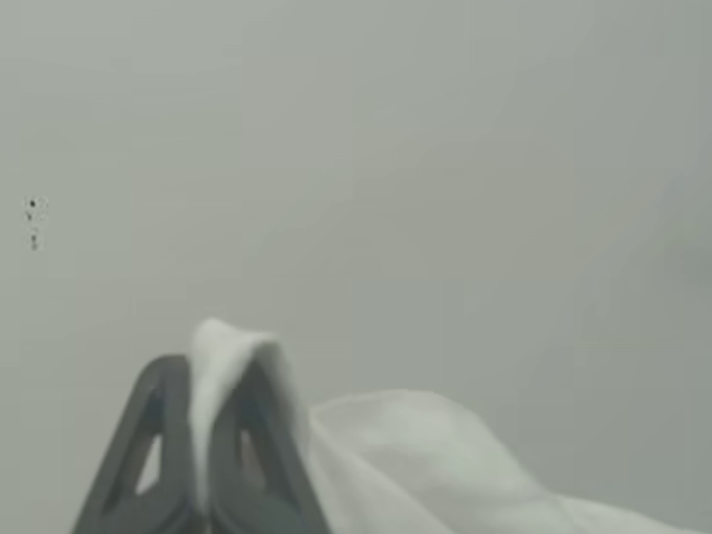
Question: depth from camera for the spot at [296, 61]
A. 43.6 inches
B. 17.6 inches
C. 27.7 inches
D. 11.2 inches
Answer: C. 27.7 inches

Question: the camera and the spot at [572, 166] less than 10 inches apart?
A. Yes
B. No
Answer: B. No

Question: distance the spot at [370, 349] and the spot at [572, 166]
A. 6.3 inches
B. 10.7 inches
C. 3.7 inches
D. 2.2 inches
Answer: B. 10.7 inches

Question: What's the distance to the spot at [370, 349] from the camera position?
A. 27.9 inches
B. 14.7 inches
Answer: A. 27.9 inches

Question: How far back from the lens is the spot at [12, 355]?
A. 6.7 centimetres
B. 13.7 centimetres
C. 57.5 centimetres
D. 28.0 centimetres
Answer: C. 57.5 centimetres

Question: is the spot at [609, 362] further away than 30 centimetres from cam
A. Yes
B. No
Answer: A. Yes

